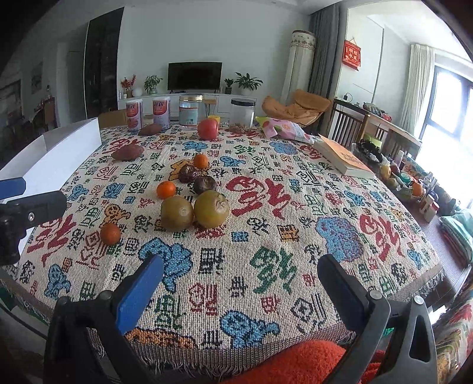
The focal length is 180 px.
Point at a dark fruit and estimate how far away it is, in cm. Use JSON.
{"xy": [176, 209], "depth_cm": 22.2}
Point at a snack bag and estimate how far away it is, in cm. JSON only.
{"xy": [288, 130], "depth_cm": 58.3}
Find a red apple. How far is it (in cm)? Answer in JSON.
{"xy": [207, 128], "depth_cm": 48.4}
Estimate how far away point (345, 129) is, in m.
1.822
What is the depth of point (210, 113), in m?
2.599
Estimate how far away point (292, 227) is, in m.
0.277
